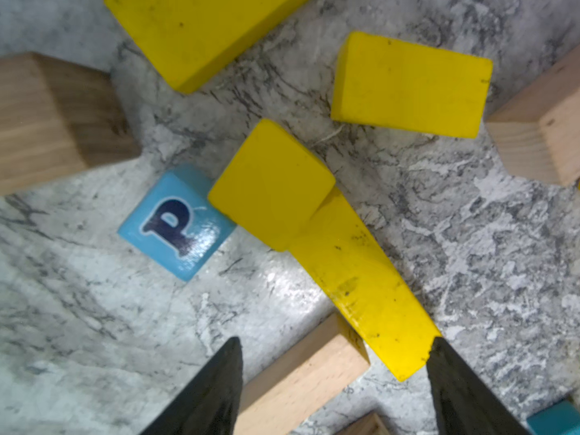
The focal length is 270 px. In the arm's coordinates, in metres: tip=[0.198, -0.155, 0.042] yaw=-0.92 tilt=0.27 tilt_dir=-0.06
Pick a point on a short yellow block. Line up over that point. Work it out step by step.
Short yellow block: pixel (270, 183)
Where the gripper would land: (318, 291)
Gap right in the picture ~ -0.017 m
Gap up in the picture ~ 0.056 m
Picture right, in the arm's axes = (cos(yaw), sin(yaw)) = (cos(-0.92), sin(-0.92)) = (0.606, -0.796)
Picture up, in the arm's axes = (-sin(yaw), cos(yaw)) = (0.796, 0.606)
Move = gap right * picture right + gap up * picture up = -0.017 * (0.606, -0.796) + 0.056 * (0.796, 0.606) = (0.034, 0.047) m
New position = tip + move = (0.198, -0.155) + (0.034, 0.047) = (0.232, -0.108) m
Distance to move = sqrt(0.034**2 + 0.047**2) = 0.058 m
Lined up already (within 0.02 m)? 0.058 >= 0.02, so no
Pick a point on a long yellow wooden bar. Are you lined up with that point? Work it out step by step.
Long yellow wooden bar: pixel (355, 285)
Where the gripper would land: (318, 291)
Gap right in the picture ~ 0.014 m
Gap up in the picture ~ 0.010 m
Picture right, in the arm's axes = (cos(yaw), sin(yaw)) = (cos(-0.92), sin(-0.92)) = (0.606, -0.796)
Picture up, in the arm's axes = (-sin(yaw), cos(yaw)) = (0.796, 0.606)
Move = gap right * picture right + gap up * picture up = 0.014 * (0.606, -0.796) + 0.010 * (0.796, 0.606) = (0.016, -0.005) m
New position = tip + move = (0.198, -0.155) + (0.016, -0.005) = (0.214, -0.160) m
Distance to move = sqrt(0.016**2 + (-0.005)**2) = 0.017 m
Lined up (within 0.02 m)? 0.017 < 0.02, so yes
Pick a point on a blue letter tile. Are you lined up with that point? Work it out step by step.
Blue letter tile: pixel (178, 222)
Where the gripper would land: (318, 291)
Gap right in the picture ~ -0.048 m
Gap up in the picture ~ 0.042 m
Picture right, in the arm's axes = (cos(yaw), sin(yaw)) = (cos(-0.92), sin(-0.92)) = (0.606, -0.796)
Picture up, in the arm's axes = (-sin(yaw), cos(yaw)) = (0.796, 0.606)
Move = gap right * picture right + gap up * picture up = -0.048 * (0.606, -0.796) + 0.042 * (0.796, 0.606) = (0.004, 0.064) m
New position = tip + move = (0.198, -0.155) + (0.004, 0.064) = (0.202, -0.091) m
Distance to move = sqrt(0.004**2 + 0.064**2) = 0.064 m
Lined up (within 0.02 m)? 0.064 >= 0.02, so no
